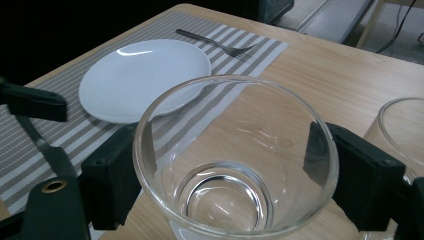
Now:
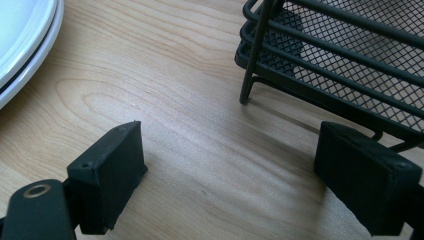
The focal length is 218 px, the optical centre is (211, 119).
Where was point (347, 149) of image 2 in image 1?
on the gripper
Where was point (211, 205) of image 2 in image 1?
out of view
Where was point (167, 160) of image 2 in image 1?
out of view
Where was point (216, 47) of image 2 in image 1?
out of view
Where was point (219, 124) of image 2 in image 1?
out of view
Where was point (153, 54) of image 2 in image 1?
out of view
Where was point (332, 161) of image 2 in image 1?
on the gripper
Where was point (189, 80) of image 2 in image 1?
out of view
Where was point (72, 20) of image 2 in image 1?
out of view
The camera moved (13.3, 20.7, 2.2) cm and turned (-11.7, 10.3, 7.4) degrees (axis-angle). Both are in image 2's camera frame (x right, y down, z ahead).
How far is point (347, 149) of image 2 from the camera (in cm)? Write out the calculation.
Match in image 1: it moves with the camera, so can't triangulate
Depth ≈ 7.1 cm
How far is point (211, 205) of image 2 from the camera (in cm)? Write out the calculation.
Match in image 1: out of view, so can't triangulate
Depth ≈ 9.3 cm
